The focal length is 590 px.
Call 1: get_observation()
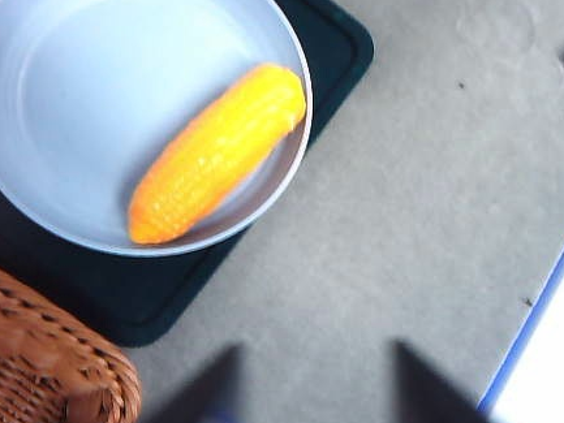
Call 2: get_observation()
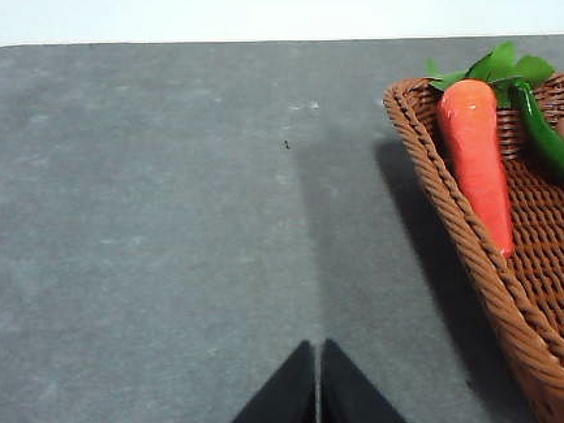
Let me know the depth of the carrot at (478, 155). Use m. Around 0.347m
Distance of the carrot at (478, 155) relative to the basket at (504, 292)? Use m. Around 0.144m
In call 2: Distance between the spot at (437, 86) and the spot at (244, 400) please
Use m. Around 0.253m
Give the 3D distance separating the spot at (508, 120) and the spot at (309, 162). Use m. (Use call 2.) Around 0.147m
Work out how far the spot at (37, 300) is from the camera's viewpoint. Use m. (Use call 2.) Around 0.323m
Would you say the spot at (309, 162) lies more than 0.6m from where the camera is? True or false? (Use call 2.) False
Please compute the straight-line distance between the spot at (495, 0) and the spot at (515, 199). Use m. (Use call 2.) Around 0.423m
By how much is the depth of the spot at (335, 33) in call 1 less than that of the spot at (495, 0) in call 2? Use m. 0.279m
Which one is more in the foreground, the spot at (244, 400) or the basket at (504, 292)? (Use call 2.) The basket at (504, 292)
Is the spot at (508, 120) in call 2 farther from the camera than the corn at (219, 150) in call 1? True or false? True
